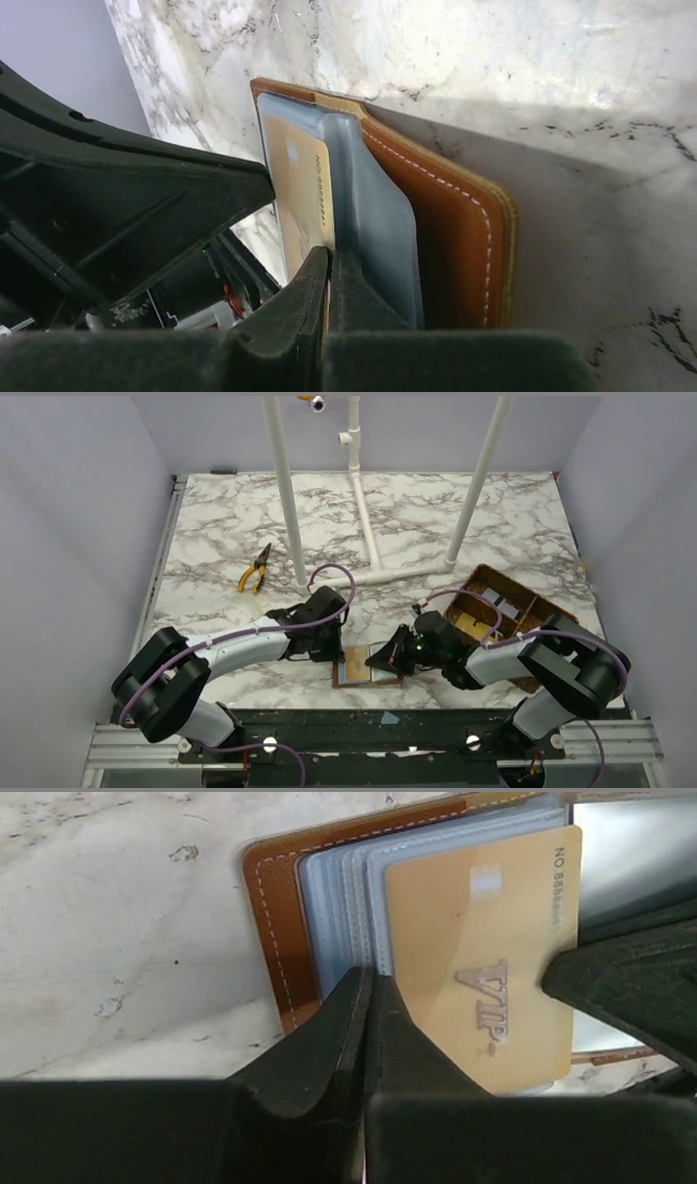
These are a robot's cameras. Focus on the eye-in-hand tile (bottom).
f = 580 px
Question: The yellowish credit card near (484, 954) is to the right of the end effector, true?
Answer: Yes.

Question: How far does the arm still need to advance before the fingertips are even with the yellowish credit card near (484, 954)?
Answer: 0.011 m.

